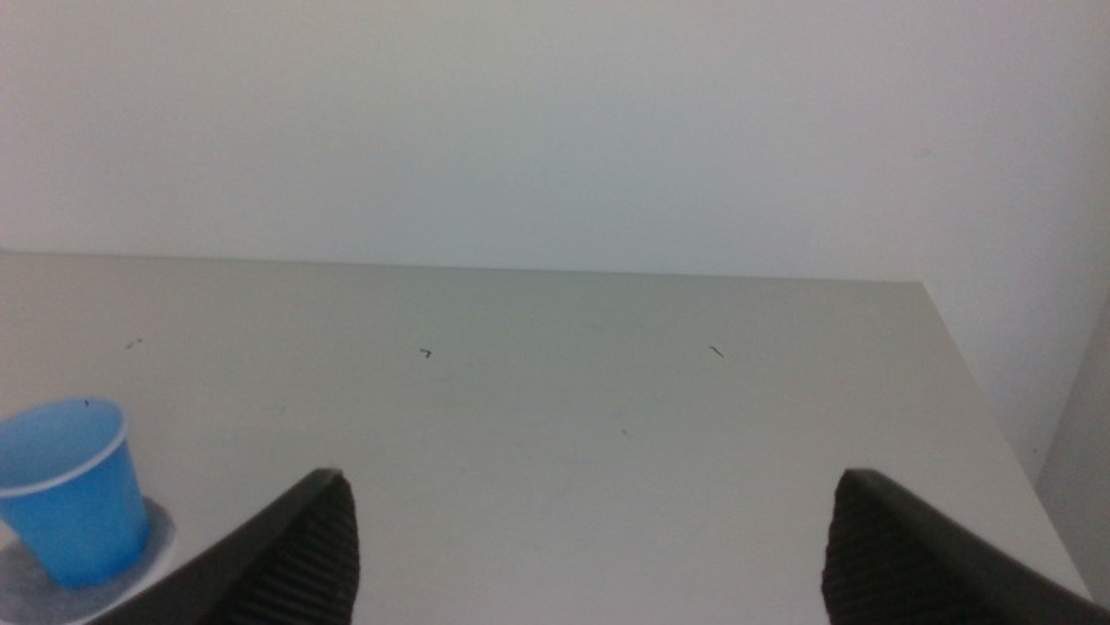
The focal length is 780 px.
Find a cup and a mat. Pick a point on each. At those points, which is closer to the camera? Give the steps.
Cup: at (70, 490), depth ≈ 35.9 cm
Mat: at (155, 528), depth ≈ 41.2 cm
Depths: 35.9 < 41.2
Closer to the camera: cup
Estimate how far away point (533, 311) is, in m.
0.593
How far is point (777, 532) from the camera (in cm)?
40.6
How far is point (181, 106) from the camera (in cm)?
62.7
